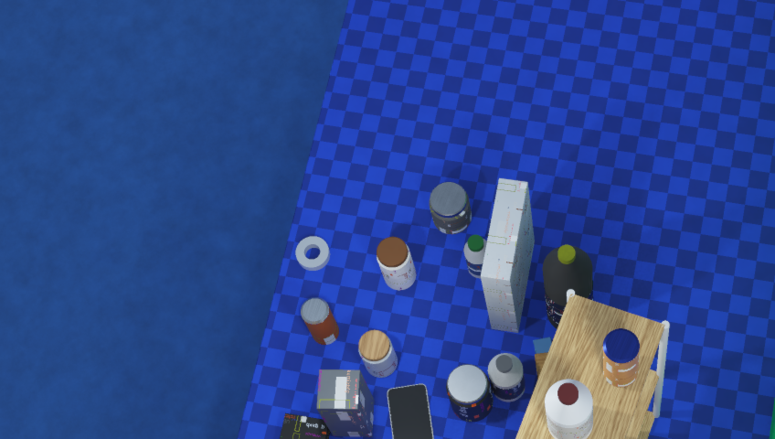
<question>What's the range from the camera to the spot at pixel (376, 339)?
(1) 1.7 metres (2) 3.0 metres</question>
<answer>(2) 3.0 metres</answer>
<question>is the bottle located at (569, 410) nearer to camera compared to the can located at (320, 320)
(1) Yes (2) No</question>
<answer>(1) Yes</answer>
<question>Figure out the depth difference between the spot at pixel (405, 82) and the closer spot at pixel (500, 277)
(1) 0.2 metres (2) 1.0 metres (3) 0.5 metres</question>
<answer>(3) 0.5 metres</answer>
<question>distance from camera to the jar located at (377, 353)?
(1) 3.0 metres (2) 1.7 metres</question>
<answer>(1) 3.0 metres</answer>
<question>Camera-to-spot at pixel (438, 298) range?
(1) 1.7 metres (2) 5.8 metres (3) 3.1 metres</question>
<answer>(3) 3.1 metres</answer>
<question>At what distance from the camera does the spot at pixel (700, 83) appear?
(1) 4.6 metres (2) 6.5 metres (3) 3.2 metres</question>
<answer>(3) 3.2 metres</answer>
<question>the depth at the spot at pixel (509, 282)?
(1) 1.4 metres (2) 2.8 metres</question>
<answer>(2) 2.8 metres</answer>
